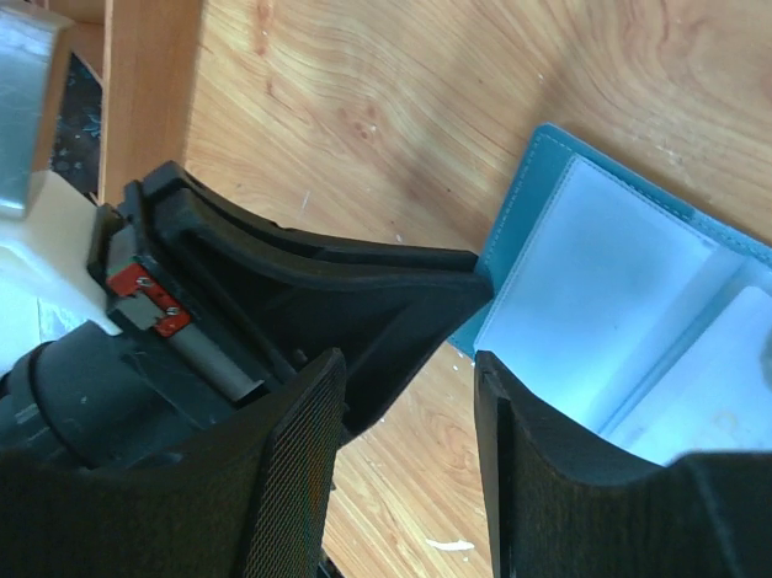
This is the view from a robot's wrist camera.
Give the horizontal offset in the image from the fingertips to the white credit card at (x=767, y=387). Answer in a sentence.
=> The lateral shift required before the jaws line up with the white credit card at (x=767, y=387) is 4.2 in to the right.
